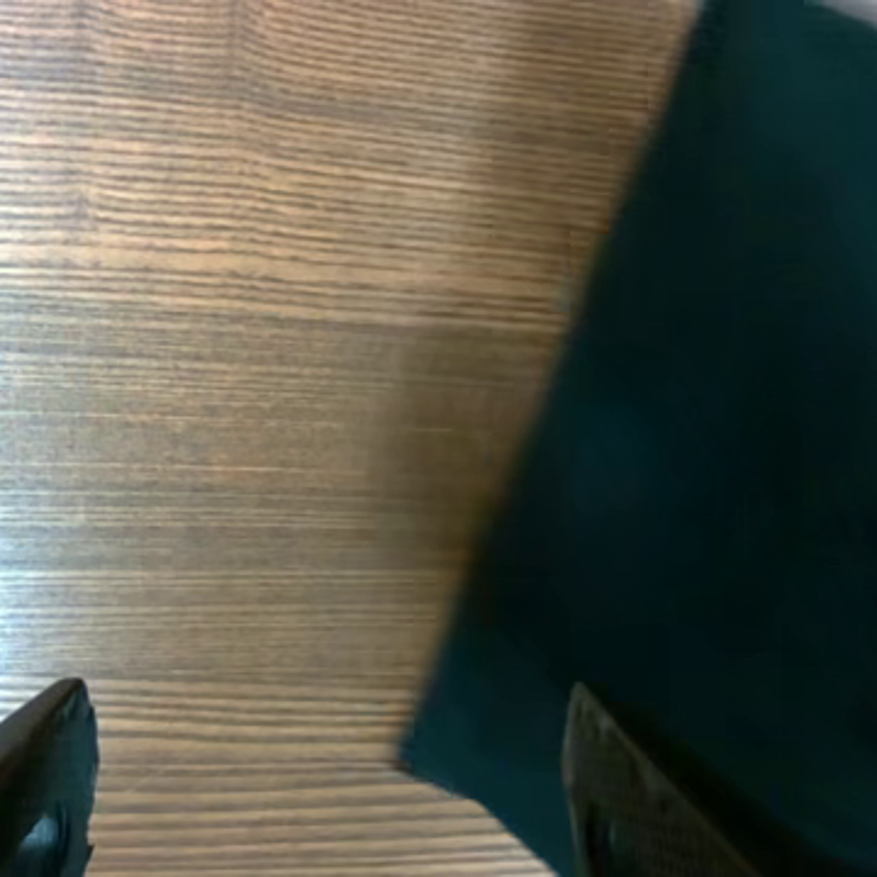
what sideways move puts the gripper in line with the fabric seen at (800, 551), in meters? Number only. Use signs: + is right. 0.158
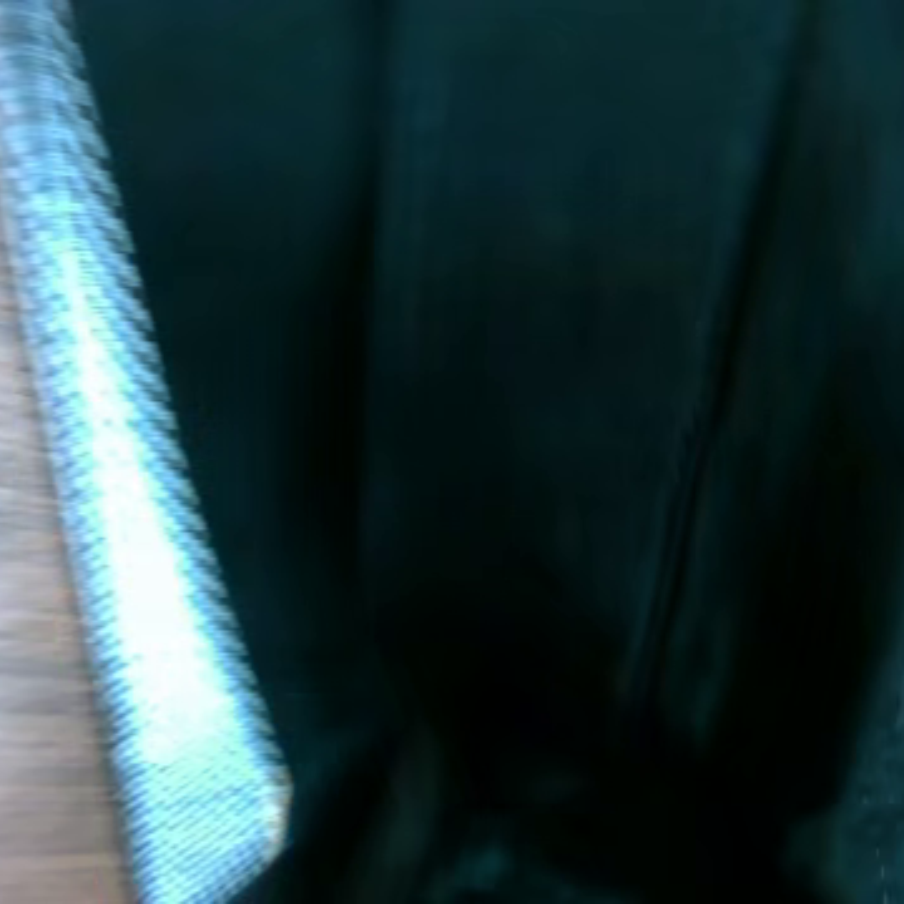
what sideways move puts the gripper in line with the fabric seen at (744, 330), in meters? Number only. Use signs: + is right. 0.032
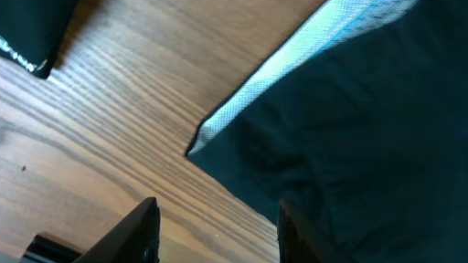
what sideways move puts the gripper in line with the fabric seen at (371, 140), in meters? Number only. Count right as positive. 0.123
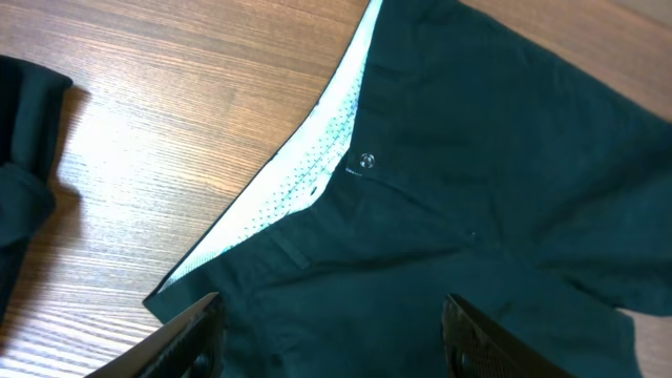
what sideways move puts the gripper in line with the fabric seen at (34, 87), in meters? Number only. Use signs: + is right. -0.236
